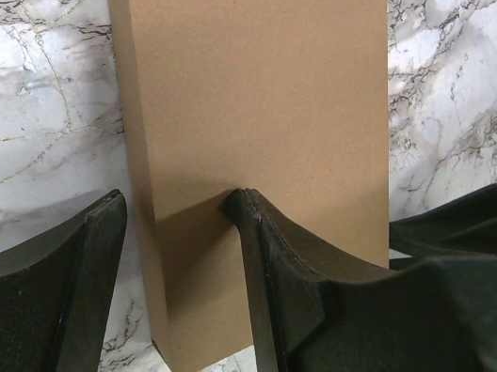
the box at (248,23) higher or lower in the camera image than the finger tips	higher
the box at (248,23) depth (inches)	5.7
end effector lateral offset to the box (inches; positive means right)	1.1
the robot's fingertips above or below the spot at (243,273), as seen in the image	above
